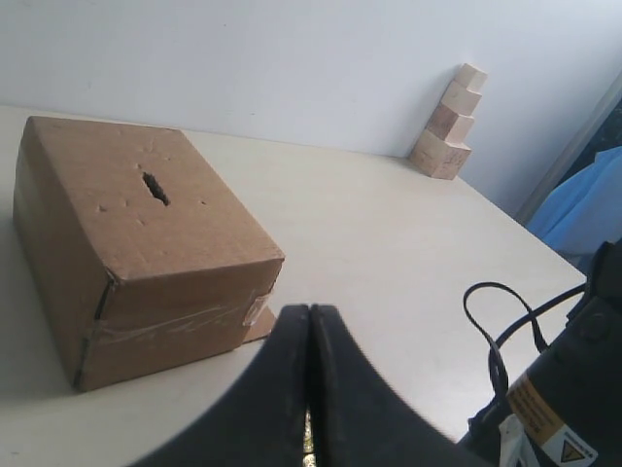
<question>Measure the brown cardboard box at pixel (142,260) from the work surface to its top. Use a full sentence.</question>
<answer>In this pose, the height of the brown cardboard box at pixel (142,260) is 10.5 cm.</answer>
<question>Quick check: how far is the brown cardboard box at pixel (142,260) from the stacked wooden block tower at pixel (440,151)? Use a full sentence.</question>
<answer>The direct distance between the brown cardboard box at pixel (142,260) and the stacked wooden block tower at pixel (440,151) works out to 82.8 cm.</answer>
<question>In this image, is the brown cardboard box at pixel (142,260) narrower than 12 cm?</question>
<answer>no</answer>
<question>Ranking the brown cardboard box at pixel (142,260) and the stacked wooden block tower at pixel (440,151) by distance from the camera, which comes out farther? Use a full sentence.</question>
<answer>Between the brown cardboard box at pixel (142,260) and the stacked wooden block tower at pixel (440,151), the one lying at greater depth is the stacked wooden block tower.</answer>
